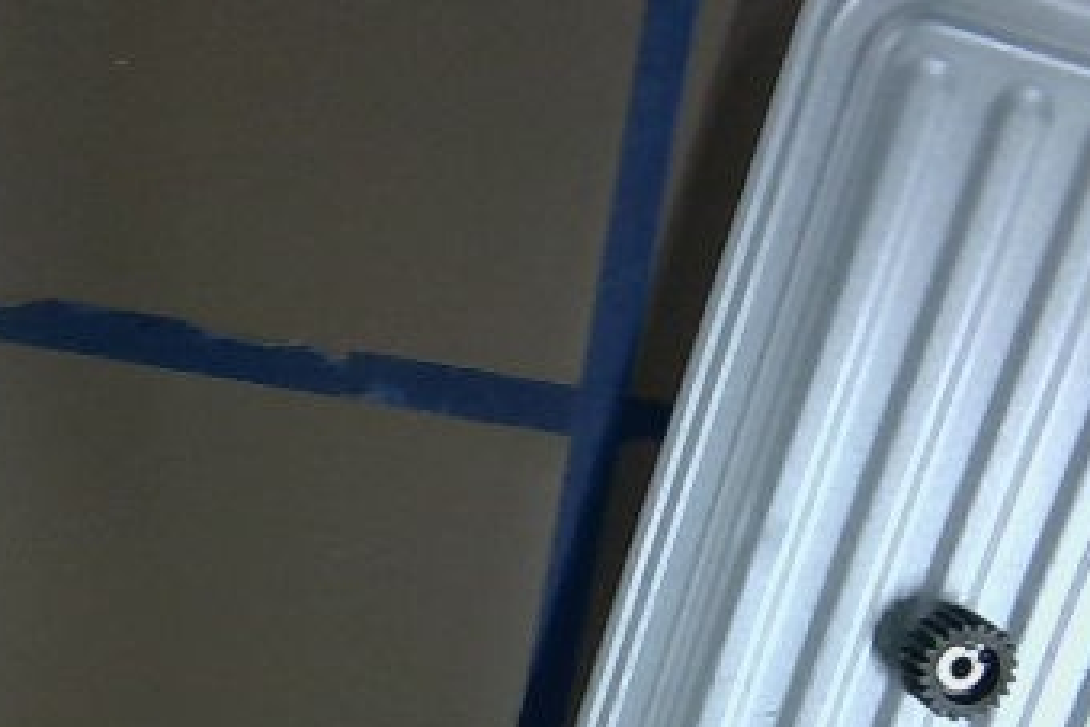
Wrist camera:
Operator: I'm wondering whether the small black toothed bearing gear at pixel 956,654 is less wide than 1 cm. Write 1 for yes and 0 for no.
Robot: 0
Operator: Give me the range from the camera to the small black toothed bearing gear at pixel 956,654. Use centimeters.
Robot: ~30.3 cm
